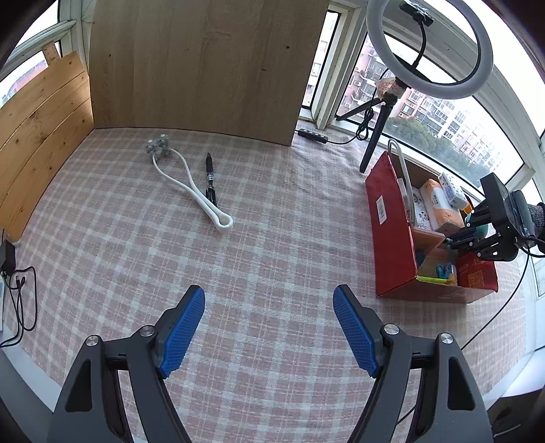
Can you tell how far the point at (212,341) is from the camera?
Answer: I'd say 21.8 centimeters.
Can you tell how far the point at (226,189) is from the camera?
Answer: I'd say 33.3 centimeters.
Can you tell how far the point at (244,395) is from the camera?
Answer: I'd say 19.0 centimeters.
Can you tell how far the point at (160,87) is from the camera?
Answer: I'd say 32.2 centimeters.
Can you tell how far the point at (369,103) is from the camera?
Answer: I'd say 36.5 centimeters.
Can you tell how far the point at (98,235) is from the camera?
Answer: I'd say 25.3 centimeters.
